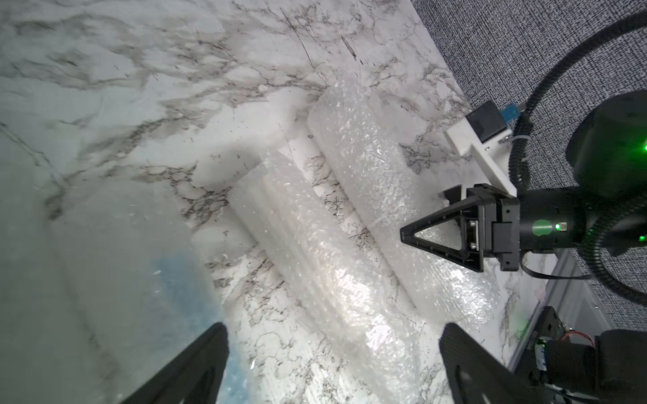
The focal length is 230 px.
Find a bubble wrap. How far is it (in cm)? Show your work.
Location: (331, 275)
Endpoints: (304, 306), (368, 259)
Size in pixels = √((368 − 304)² + (306 − 259)²) = 79 px
Actual size ≈ 7.2 cm
Distance = focal length × actual size ÷ size in pixels = 230 × 7.2 ÷ 79 = 21.0 cm
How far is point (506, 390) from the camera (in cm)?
6.1
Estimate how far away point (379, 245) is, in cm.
29.6
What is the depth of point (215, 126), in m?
0.252
